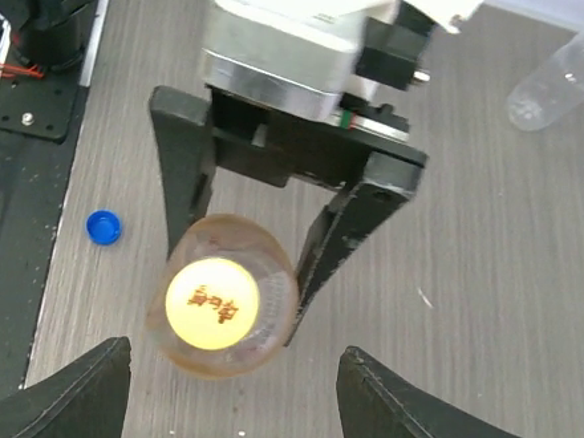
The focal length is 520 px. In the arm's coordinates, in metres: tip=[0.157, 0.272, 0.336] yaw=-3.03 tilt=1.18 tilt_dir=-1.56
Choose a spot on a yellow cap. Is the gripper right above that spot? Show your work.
Yellow cap: at (214, 295)
Where the gripper would land: (144, 415)
Offset right in the picture ≈ -0.003 m
Offset up in the picture ≈ 0.021 m
Picture right, in the arm's axes = (cos(yaw), sin(yaw)) = (cos(-3.03), sin(-3.03)) = (-0.994, -0.111)
Picture up, in the arm's axes = (-sin(yaw), cos(yaw)) = (0.111, -0.994)
Move = offset right × picture right + offset up × picture up = -0.003 × (-0.994, -0.111) + 0.021 × (0.111, -0.994) = (0.005, -0.021) m
Goal = tip + move = (0.157, 0.272) + (0.005, -0.021) = (0.162, 0.251) m
Distance to move = √(0.005² + (-0.021)²) = 0.022 m
Lined up (within 0.02 m)? 0.022 ≥ 0.02, so no
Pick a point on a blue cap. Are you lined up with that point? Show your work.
Blue cap: at (101, 224)
Where the gripper would land: (144, 415)
Offset right in the picture ≈ -0.050 m
Offset up in the picture ≈ 0.169 m
Picture right, in the arm's axes = (cos(yaw), sin(yaw)) = (cos(-3.03), sin(-3.03)) = (-0.994, -0.111)
Picture up, in the arm's axes = (-sin(yaw), cos(yaw)) = (0.111, -0.994)
Move = offset right × picture right + offset up × picture up = -0.050 × (-0.994, -0.111) + 0.169 × (0.111, -0.994) = (0.068, -0.162) m
Goal = tip + move = (0.157, 0.272) + (0.068, -0.162) = (0.225, 0.110) m
Distance to move = √(0.068² + (-0.162)²) = 0.176 m
Lined up (within 0.02 m)? 0.176 ≥ 0.02, so no
